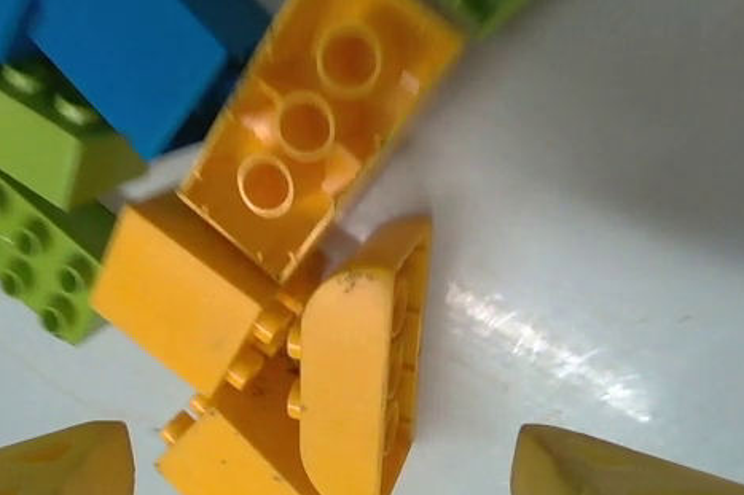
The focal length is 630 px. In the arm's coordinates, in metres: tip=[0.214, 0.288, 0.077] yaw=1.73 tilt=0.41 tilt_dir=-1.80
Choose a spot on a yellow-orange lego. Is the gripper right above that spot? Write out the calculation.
Yellow-orange lego: pixel (343, 69)
Where the gripper would land: (385, 352)
Offset right in the image ~ -0.014 m
Offset up in the image ~ 0.053 m
Image right, in the arm's axes = (cos(yaw), sin(yaw)) = (cos(1.73), sin(1.73)) = (-0.159, 0.987)
Image up, in the arm's axes = (-sin(yaw), cos(yaw)) = (-0.987, -0.159)
Move = offset right * image right + offset up * image up = -0.014 * (-0.159, 0.987) + 0.053 * (-0.987, -0.159) = (-0.050, -0.022) m
Goal = tip + move = (0.214, 0.288) + (-0.050, -0.022) = (0.164, 0.266) m
Distance to move = sqrt((-0.050)**2 + (-0.022)**2) = 0.055 m
Lined up (within 0.02 m)? 0.055 >= 0.02, so no
